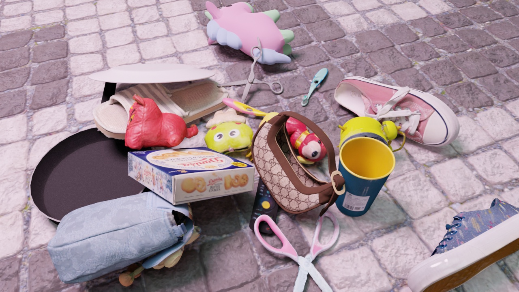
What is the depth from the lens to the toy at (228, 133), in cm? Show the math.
Opposite edges: (205, 135), (253, 135)
Physical span parallel to the image plane ~ 9.1 cm
Apparent span = 253 - 205 = 48 px
Focal length ~ 370 px
Distance = focal length * physical span / apparent span = 370 * 9.1 / 48 = 70.1 cm
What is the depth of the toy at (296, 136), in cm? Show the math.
Opposite edges: (269, 113), (321, 159)
Physical span parallel to the image plane ~ 12.8 cm
Apparent span = sqrt((321 - 269)**2 + (159 - 113)**2) = 69 px
Distance = focal length * physical span / apparent span = 370 * 12.8 / 69 = 68.6 cm
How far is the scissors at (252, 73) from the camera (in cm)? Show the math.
Opposite edges: (259, 39), (218, 87)
Physical span parallel to the image plane ~ 13.2 cm
Apparent span = sqrt((259 - 218)**2 + (87 - 39)**2) = 63 px
Distance = focal length * physical span / apparent span = 370 * 13.2 / 63 = 77.5 cm
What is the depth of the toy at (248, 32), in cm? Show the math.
Opposite edges: (205, 14), (293, 37)
Physical span parallel to the image plane ~ 21.0 cm
Apparent span = sqrt((293 - 205)**2 + (37 - 14)**2) = 91 px
Distance = focal length * physical span / apparent span = 370 * 21.0 / 91 = 85.4 cm
